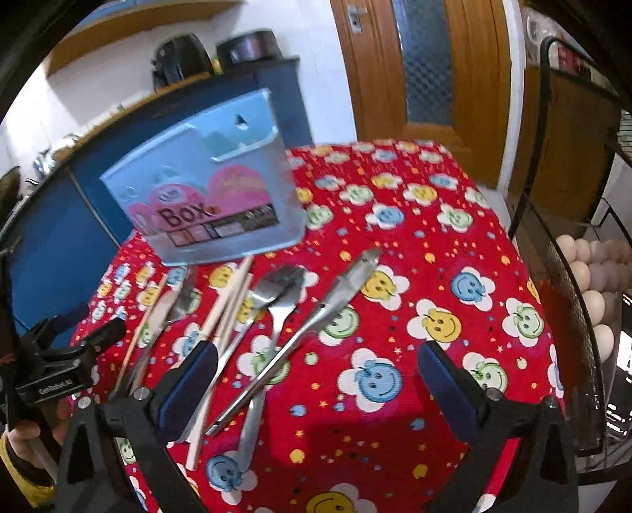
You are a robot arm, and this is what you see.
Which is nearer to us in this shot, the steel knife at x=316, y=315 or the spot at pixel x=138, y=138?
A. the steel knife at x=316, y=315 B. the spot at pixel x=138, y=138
A
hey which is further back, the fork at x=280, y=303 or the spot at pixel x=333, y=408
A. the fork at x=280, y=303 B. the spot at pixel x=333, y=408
A
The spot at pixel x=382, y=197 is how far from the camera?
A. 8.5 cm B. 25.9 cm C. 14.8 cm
B
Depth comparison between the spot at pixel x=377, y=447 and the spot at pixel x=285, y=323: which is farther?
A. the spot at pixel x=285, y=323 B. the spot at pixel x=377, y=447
A
